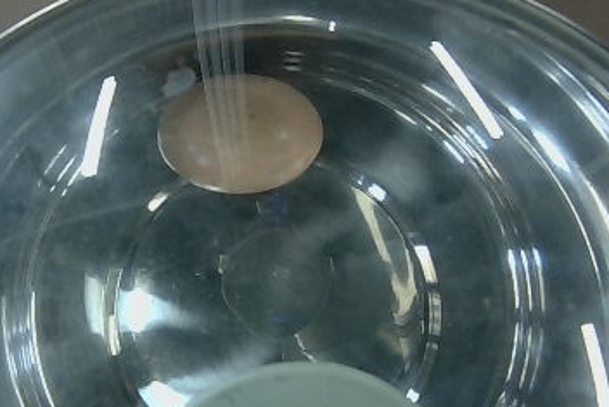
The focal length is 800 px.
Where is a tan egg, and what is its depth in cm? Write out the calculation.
Position in the image: (239, 134)
Edge pixels: (158, 134), (322, 134)
Size in the image = 322 - 158 = 164 px
Real size ≈ 5.7 cm
Distance from the camera = focal length · real size / size in the image = 800 · 5.7 / 164 = 27.8 cm
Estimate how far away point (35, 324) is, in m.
0.286
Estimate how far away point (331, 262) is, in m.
0.308
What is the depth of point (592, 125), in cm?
20.5
